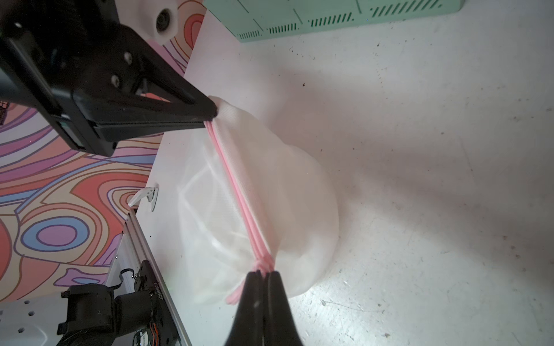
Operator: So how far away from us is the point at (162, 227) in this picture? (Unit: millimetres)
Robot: approx. 451 mm
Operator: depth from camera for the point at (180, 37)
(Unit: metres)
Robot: approx. 0.548 m
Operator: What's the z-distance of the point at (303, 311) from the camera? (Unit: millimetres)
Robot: approx. 210 mm
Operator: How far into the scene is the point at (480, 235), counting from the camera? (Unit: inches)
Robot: approx. 5.5 in
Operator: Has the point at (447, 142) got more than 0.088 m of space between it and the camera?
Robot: yes
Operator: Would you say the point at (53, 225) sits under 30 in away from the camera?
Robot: yes
